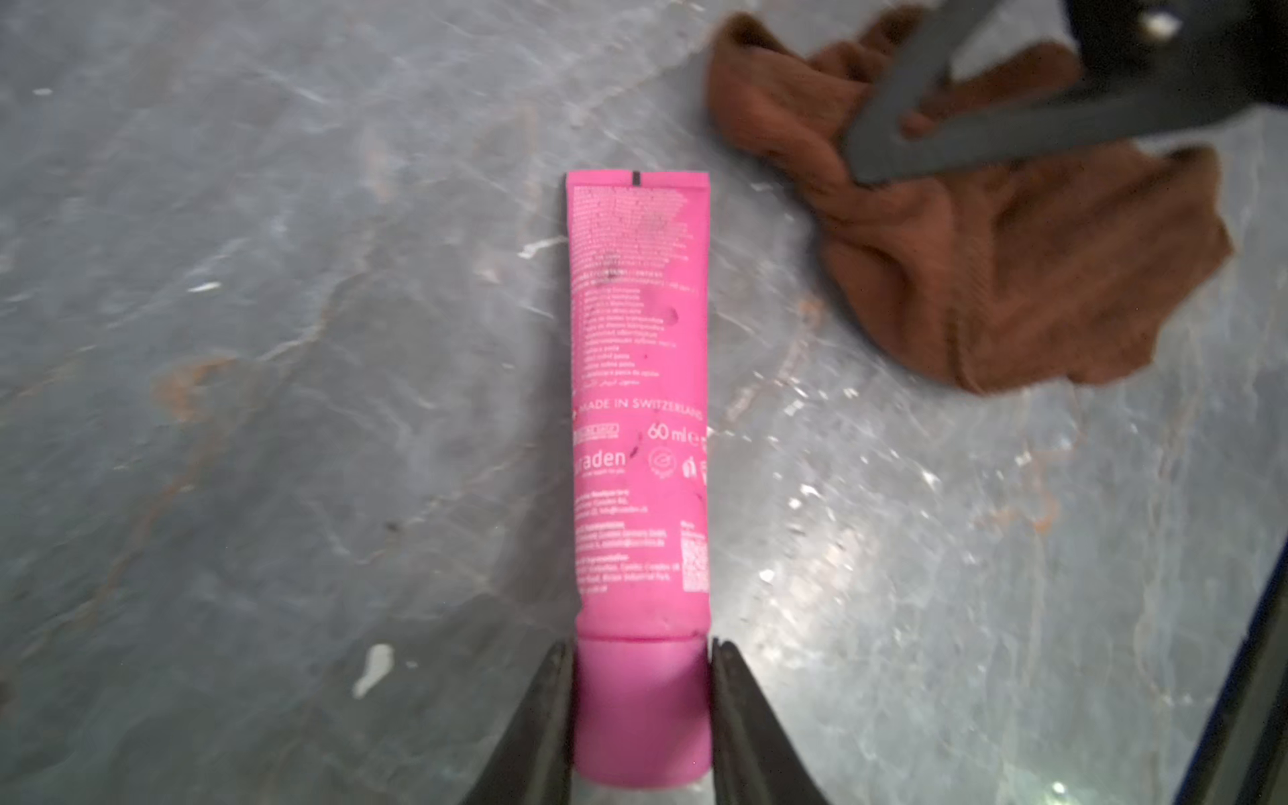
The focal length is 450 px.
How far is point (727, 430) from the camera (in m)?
0.139
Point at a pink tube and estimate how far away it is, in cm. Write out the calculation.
Location: (637, 390)
Edge pixels: (573, 481), (706, 480)
Size in pixels = √((706 - 573)² + (481 - 480)²) = 133 px
Physical size ≈ 3.0 cm
Depth = focal length × physical size / size in pixels = 450 × 3.0 / 133 = 10.2 cm
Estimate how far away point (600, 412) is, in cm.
10.3
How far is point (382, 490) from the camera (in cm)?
11.8
